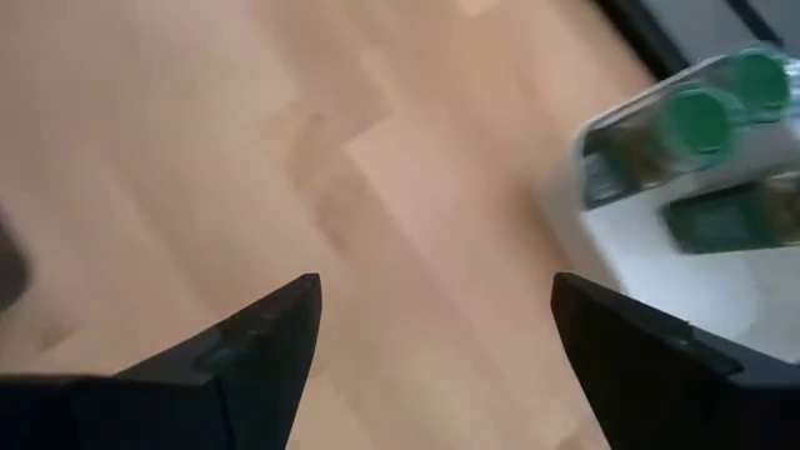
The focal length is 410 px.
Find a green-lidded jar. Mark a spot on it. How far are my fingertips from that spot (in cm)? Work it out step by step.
Where the fingertips would meet: pixel (438, 291), depth ≈ 10.9 cm
Green-lidded jar: pixel (740, 218), depth ≈ 25.3 cm
Ahead = object depth − fingertip depth = 25.3 − 10.9 = 14.4 cm
Right of the fingertips ≈ 20.6 cm
Down from the fingertips ≈ -2.1 cm
Total distance = √(ahead² + right² + down²) = √(14.4² + 20.6² + (-2.1)²) = 25.2 cm
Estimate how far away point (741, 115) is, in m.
0.21
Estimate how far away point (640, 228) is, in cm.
30.8
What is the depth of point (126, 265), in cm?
27.6
